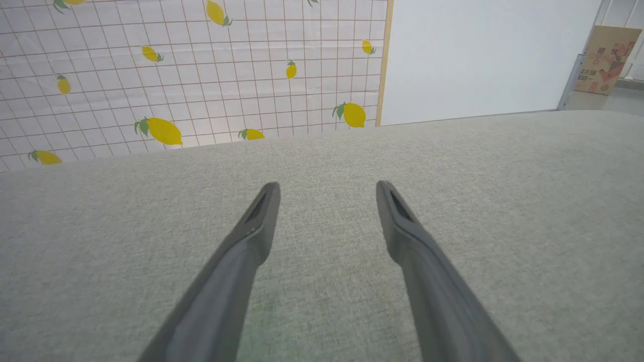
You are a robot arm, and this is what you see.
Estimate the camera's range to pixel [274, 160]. Around 22.7 cm
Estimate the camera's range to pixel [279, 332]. Around 9.9 cm
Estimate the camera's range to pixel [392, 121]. Around 103.7 cm
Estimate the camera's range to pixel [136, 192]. Around 18.6 cm
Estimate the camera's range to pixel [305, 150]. Around 24.5 cm
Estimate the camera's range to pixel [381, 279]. Around 11.8 cm
